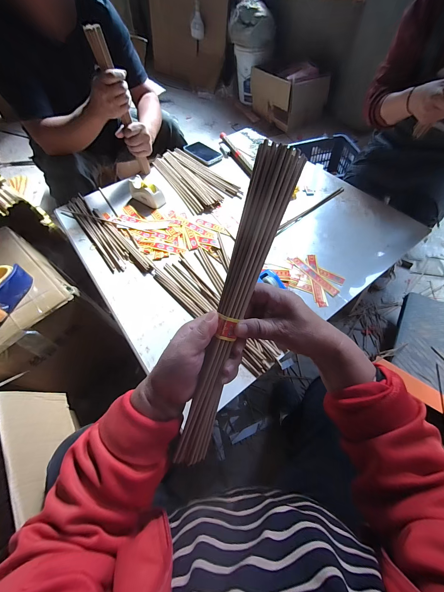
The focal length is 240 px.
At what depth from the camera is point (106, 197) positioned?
807 mm

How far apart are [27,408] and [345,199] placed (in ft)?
3.163

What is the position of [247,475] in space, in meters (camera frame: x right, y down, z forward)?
(0.080, 0.530, 0.713)

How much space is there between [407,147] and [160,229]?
857 millimetres

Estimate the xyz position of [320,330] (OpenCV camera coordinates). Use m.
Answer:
(0.108, 0.037, 0.257)

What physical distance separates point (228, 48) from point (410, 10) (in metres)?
1.771

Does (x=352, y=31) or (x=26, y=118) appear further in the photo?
(x=352, y=31)

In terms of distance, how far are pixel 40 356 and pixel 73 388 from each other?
0.269m

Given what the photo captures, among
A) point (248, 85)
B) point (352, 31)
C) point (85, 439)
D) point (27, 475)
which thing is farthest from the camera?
point (248, 85)

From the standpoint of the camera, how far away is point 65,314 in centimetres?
67.4

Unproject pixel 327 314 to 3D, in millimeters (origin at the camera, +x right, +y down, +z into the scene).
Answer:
(233, 42, 520)

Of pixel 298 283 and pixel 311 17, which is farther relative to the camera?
pixel 311 17

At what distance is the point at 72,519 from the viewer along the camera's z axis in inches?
9.29

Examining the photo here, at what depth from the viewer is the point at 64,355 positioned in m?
0.824

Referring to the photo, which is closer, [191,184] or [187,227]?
[187,227]

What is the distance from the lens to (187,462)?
28.4cm

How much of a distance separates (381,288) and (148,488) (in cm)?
108.3

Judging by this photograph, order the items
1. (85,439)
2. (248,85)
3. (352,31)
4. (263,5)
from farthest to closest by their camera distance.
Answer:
(248,85) > (263,5) > (352,31) > (85,439)

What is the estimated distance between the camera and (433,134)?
0.705 m

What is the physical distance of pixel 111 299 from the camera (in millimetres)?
598

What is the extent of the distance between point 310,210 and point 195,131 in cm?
165.0

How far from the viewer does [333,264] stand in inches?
23.06

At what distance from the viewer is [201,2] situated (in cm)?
192.8
